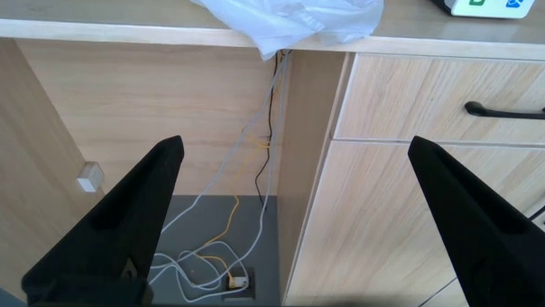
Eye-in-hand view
The camera depth at the floor at [214, 259] is 110.1 cm.
The estimated depth of pixel [106, 185] from the camera is 122.9 cm.
Looking through the camera, pixel [37, 27] is about 27.6 cm away.
Of pixel [62, 140] and pixel [441, 271], nearest the camera position is pixel [441, 271].
